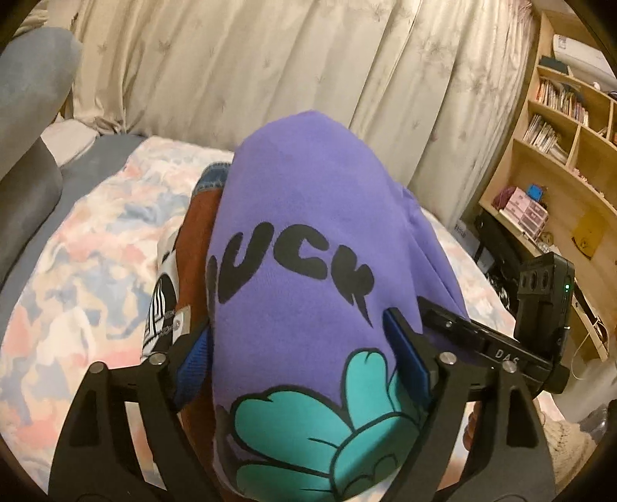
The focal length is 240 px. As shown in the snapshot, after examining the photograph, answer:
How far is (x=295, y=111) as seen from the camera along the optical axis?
105.7 cm

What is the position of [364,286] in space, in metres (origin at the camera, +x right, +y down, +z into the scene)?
(0.027, 0.018, 0.102)

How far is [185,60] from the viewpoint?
78.3 centimetres

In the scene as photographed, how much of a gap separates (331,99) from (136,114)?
1032 millimetres

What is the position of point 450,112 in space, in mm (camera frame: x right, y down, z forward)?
(882, -799, 1062)

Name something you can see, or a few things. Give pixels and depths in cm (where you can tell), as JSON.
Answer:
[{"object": "folded purple sweatshirt", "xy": [309, 216], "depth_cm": 10.9}, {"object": "wooden bookshelf", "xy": [559, 155]}, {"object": "grey-blue pillow", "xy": [35, 128]}]

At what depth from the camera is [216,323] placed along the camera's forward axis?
0.300 feet

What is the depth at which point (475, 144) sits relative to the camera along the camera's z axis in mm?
1124

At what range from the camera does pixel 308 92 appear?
1008mm

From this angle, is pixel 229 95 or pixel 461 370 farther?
pixel 229 95

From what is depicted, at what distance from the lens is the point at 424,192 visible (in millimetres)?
1339

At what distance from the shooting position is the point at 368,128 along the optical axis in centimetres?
115.5

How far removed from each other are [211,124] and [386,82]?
951 mm

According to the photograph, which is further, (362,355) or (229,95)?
(229,95)

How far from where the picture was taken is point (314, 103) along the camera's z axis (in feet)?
3.43

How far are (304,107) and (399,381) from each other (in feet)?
4.03

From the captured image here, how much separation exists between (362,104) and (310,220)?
1.25 metres

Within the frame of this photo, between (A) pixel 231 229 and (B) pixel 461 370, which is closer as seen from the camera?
(B) pixel 461 370
